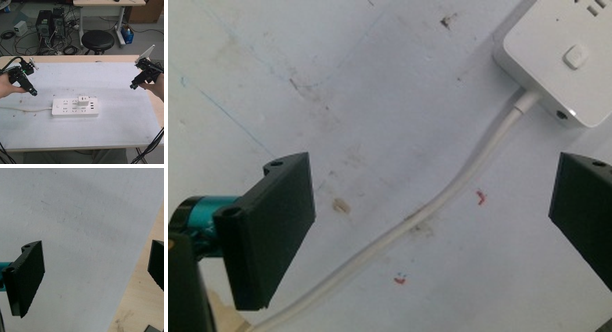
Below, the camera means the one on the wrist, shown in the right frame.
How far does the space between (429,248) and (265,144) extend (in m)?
0.159

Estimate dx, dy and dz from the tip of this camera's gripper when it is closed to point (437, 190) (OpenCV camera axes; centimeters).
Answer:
(2.3, 1.2, 12.4)

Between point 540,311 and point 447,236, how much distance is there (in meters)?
0.099

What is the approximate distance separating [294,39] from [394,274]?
0.675 ft

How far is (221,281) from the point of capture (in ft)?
0.890

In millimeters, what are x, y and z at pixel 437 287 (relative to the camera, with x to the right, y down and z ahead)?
(40, 101, 247)

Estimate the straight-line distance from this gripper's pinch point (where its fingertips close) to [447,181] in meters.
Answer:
0.126

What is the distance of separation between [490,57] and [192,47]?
0.237 metres

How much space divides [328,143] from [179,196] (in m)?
0.141

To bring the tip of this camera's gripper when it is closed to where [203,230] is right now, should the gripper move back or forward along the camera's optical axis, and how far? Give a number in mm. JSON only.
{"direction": "back", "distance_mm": 35}

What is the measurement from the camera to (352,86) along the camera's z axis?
23.7cm

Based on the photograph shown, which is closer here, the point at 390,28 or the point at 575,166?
the point at 575,166

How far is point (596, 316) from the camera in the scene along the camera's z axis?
0.233m

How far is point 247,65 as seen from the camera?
0.246 m

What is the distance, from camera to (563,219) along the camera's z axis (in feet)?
0.331

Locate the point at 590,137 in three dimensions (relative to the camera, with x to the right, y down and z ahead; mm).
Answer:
(151, -21, 217)

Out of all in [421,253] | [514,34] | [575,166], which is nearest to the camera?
[575,166]

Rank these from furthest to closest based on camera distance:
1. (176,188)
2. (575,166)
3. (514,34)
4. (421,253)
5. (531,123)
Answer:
(176,188), (421,253), (531,123), (514,34), (575,166)

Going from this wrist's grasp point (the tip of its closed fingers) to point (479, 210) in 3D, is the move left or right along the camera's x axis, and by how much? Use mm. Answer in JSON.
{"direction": "right", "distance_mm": 55}

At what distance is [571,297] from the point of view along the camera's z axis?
0.233 meters

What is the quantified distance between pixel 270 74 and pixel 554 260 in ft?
0.890

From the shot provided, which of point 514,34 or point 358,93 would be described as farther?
point 358,93

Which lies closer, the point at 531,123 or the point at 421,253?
the point at 531,123

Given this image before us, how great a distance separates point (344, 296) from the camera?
259 mm

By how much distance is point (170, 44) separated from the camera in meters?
0.252

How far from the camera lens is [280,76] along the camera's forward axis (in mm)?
243

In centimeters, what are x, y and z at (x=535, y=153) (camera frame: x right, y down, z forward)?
(11.1, -1.0, 22.4)
